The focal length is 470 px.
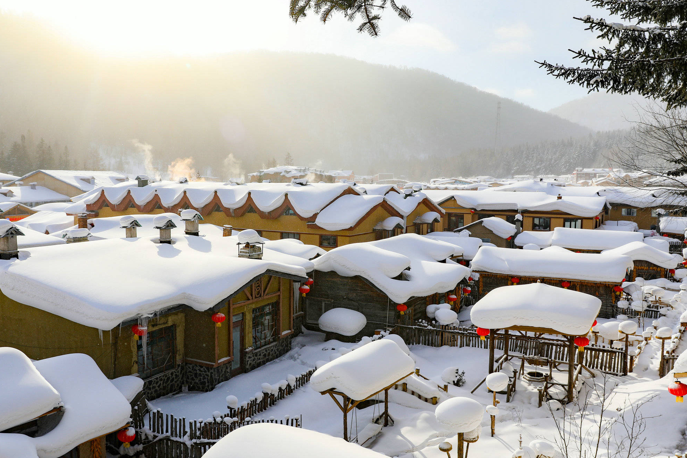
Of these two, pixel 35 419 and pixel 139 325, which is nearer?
pixel 35 419

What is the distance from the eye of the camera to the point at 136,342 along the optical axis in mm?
13818

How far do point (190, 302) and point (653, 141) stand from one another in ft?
58.7

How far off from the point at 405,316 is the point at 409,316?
1.22ft

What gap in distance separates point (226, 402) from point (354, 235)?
57.1 ft

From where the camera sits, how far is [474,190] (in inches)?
2066

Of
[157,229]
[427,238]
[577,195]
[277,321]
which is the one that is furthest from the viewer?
[577,195]

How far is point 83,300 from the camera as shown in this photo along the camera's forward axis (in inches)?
492

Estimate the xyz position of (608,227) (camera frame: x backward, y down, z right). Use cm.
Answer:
(-4480, -10, 2406)

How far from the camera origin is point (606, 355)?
18.8 metres

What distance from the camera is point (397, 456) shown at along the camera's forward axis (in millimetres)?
12119

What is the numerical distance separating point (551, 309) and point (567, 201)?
28822 mm

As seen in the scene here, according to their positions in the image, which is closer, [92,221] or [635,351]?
[635,351]

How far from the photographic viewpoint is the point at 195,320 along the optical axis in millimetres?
15736

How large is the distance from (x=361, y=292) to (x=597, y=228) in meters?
29.8

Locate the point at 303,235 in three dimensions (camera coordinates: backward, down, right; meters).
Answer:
(-32.07, 0.42, -2.78)

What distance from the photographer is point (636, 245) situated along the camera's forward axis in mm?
30133

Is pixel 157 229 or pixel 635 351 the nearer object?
pixel 635 351

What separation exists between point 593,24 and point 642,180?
2179 centimetres

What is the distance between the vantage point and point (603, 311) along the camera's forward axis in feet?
86.0

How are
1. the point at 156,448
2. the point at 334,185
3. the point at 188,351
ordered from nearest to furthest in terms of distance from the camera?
the point at 156,448 < the point at 188,351 < the point at 334,185

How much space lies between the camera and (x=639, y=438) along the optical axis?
12.2 metres

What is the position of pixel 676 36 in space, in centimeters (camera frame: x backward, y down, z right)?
(-766, -297, 510)
